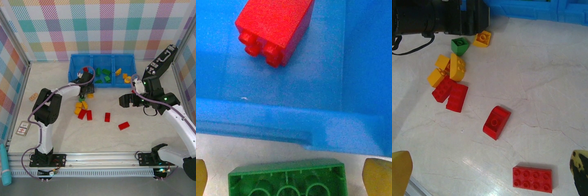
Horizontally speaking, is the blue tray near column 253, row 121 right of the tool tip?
no
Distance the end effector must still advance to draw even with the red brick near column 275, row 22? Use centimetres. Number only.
3.8
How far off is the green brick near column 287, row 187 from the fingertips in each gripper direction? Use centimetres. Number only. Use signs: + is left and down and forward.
(-0.2, 1.2, -0.2)
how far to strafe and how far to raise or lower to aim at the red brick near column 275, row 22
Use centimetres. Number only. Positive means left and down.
(0.4, -6.8)
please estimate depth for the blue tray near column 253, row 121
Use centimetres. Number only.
6.9
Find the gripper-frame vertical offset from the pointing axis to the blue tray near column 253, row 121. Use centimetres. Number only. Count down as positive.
-3.5
